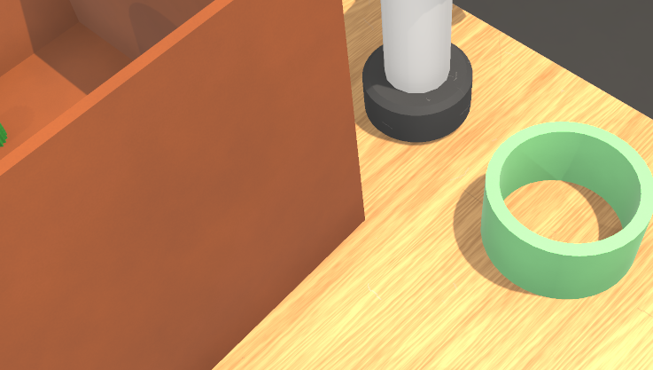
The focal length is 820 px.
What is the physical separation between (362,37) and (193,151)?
290 mm

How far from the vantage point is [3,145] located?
0.572 meters

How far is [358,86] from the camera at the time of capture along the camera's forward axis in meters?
0.577

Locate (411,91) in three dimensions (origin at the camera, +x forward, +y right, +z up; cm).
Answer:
(52.1, 5.4, 5.9)

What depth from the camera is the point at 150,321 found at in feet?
1.274

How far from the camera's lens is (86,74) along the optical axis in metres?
0.606

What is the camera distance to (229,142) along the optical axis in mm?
360

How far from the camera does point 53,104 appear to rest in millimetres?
591

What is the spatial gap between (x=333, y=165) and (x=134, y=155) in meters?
0.148

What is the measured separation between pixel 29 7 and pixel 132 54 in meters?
0.083

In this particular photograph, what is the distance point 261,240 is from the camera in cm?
42.7

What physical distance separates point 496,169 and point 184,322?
192 millimetres

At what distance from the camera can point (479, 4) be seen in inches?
60.16

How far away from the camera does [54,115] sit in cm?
58.4

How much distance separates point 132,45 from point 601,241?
350 millimetres

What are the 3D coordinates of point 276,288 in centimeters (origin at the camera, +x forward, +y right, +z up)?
(47.0, -2.8, -5.9)

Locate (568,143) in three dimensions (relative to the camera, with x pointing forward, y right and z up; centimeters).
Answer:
(48.4, 14.3, 2.5)
